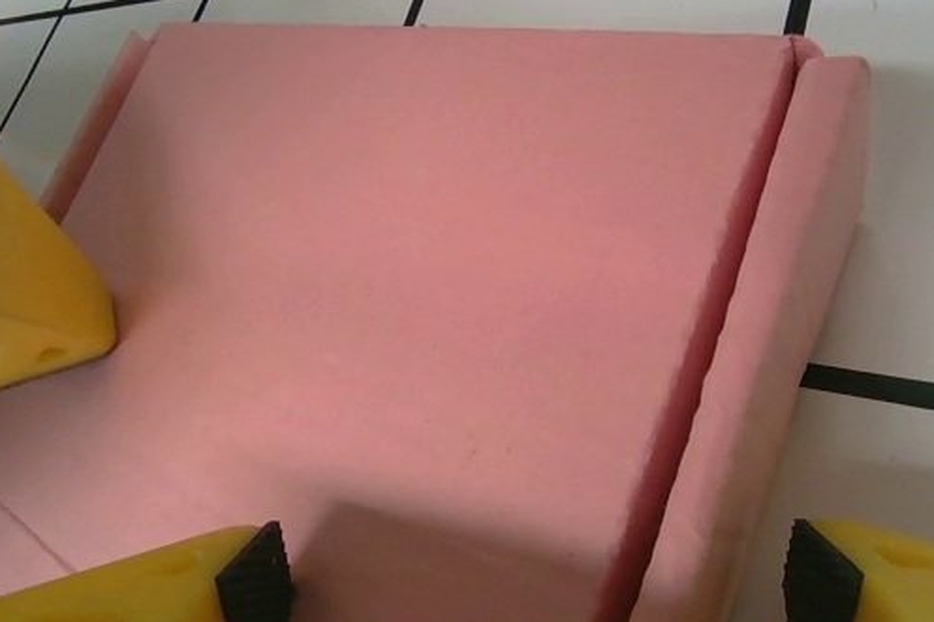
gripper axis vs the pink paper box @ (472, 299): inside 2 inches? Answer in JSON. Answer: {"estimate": true}
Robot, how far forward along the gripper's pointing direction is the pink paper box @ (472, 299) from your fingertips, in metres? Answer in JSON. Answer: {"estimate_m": 0.018}
